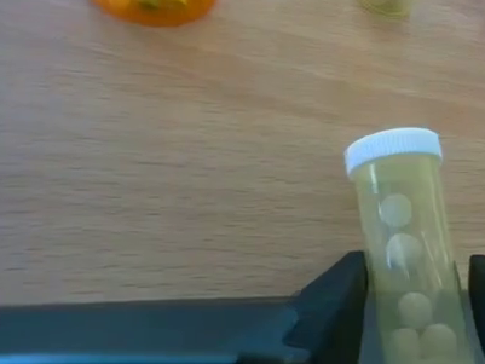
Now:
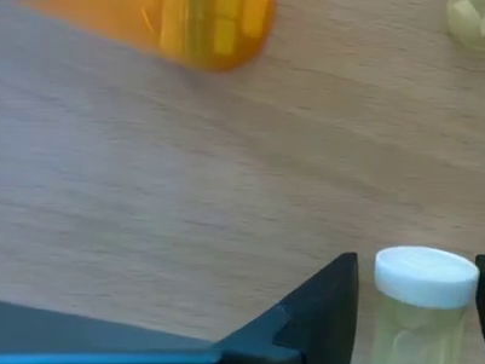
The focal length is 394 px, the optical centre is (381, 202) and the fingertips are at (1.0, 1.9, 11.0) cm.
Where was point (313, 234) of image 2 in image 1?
[285, 159]
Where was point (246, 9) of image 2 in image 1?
out of view
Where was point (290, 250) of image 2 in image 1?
[266, 178]
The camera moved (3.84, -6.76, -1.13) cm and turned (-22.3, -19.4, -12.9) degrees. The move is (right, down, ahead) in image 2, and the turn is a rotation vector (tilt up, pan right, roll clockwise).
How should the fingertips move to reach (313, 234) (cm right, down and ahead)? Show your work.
Match in image 1: (285, 159)
Lens distortion: small
With the camera's turn undone = (285, 159) rotated by (22.3, 19.4, 12.9) degrees = (450, -17)
Disparity in y = -17 - 234 = -251 px
Pixels from centre = -17 - 202 = -219 px
Depth = (focal length * move down - pixels from centre * move ahead) / disparity = (394 * (-6.76) - (-219) * (-1.13)) / (-251) = (-2663.44 - 247.47) / (-251) = -2910.91 / (-251) = 11.6 cm
Right of the camera = (x - centre x) * depth / focal length = (313 - 381) * 11.6 / 394 = -2.0 cm
Down from the camera = (y - centre y) * depth / focal length = (234 - 202) * 11.6 / 394 = 0.9 cm
Offset = (right, down, depth) - fingertips = (-2.0, 0.9, 11.6) - (1.0, 1.9, 11.0) = (-3.0, -1.0, 0.6) cm
Would the fingertips close on that exact spot? maybe
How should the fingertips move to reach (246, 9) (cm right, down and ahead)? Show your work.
Match in image 1: out of view, so can't triangulate
Depth ≈ 10.2 cm
Right of the camera = (x - centre x) * depth / focal length = (246 - 381) * 10.2 / 394 = -3.5 cm
Down from the camera = (y - centre y) * depth / focal length = (9 - 202) * 10.2 / 394 = -5.0 cm
Offset = (right, down, depth) - fingertips = (-3.5, -5.0, 10.2) - (1.0, 1.9, 11.0) = (-4.5, -6.9, -0.8) cm
Would the fingertips close on that exact spot? no
